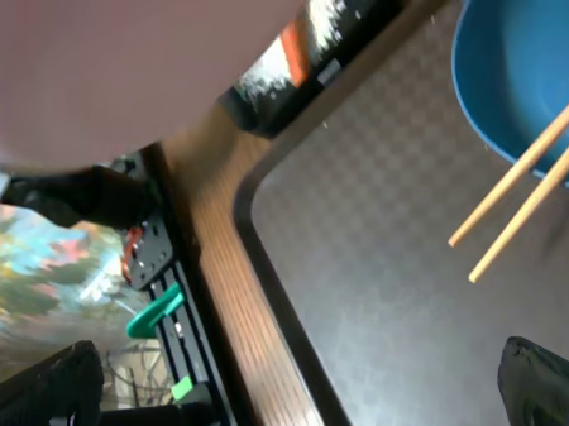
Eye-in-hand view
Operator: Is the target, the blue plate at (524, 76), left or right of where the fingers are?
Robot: Right.
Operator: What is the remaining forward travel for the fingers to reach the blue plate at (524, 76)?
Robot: ~22.0 cm.
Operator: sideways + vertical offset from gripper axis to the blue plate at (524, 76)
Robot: Right 15.6 cm / up 4.9 cm.
